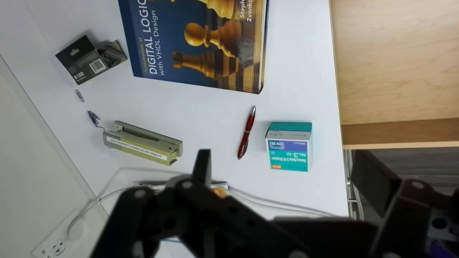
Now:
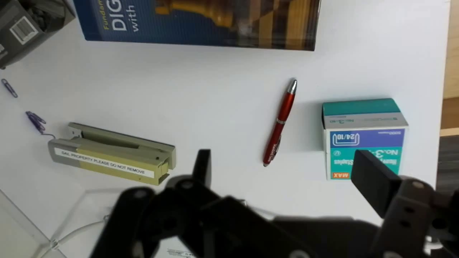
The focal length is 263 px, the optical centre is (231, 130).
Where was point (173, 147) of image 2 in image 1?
[181, 142]
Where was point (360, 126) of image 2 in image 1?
[284, 138]
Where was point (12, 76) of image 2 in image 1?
[83, 89]
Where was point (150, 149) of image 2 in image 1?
[166, 142]
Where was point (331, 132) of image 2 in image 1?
[268, 140]
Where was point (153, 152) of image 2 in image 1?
[168, 144]
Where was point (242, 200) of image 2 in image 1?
[225, 182]
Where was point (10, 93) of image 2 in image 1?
[80, 99]
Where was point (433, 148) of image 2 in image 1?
[339, 155]
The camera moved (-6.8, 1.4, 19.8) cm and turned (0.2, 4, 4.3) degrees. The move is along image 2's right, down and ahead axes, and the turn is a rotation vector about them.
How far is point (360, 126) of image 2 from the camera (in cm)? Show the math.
Match in image 1: (284, 138)
Lens distortion: small
Without the rotation = (284, 138) rotated by (-0.2, -4, -4.3) degrees = (266, 136)
Shift in x = 266 − 360 = -94 px
Pixels from centre = 266 − 231 = 35 px
Depth = (focal length × move right − pixels from centre × move ahead) ÷ shift = (263 × (-6.8) − 35 × 19.8) ÷ (-94) = (-1788.4 − 693) ÷ (-94) = -2481.4 ÷ (-94) = 26.4 cm
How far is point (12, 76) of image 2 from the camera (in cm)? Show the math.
Match in image 1: (83, 89)
Lens distortion: small
Without the rotation = (83, 89) rotated by (-0.2, -4, -4.3) degrees = (55, 101)
Shift in x = 55 − 12 = 43 px
Pixels from centre = 55 − 231 = -176 px
Depth = (focal length × move right − pixels from centre × move ahead) ÷ shift = (263 × (-6.8) − (-176) × 19.8) ÷ 43 = (-1788.4 − (-3484.8)) ÷ 43 = 1696.4 ÷ 43 = 39.5 cm
